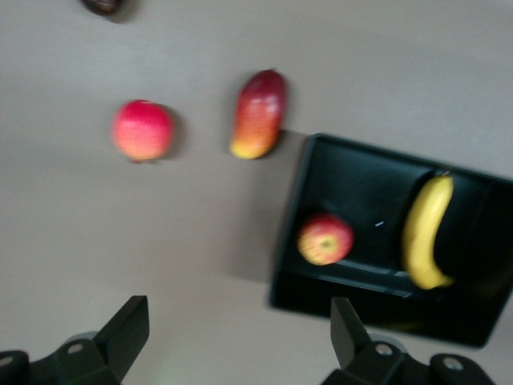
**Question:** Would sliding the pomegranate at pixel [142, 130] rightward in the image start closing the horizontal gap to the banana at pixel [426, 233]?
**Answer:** yes

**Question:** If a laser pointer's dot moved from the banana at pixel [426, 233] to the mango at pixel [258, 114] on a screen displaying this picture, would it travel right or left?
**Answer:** left

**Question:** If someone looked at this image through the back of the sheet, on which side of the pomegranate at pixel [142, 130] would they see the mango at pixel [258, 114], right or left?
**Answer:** left

